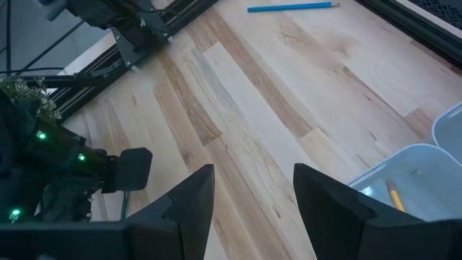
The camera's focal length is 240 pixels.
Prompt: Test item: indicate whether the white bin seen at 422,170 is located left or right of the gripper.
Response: My answer: right.

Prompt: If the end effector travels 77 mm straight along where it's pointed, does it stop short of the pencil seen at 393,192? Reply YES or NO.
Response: YES

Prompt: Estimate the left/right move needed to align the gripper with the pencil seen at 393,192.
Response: Looks like 188 mm to the right.

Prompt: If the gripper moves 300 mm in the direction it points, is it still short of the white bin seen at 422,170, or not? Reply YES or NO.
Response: NO

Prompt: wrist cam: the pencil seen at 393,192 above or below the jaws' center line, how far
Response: Estimate: 115 mm down.

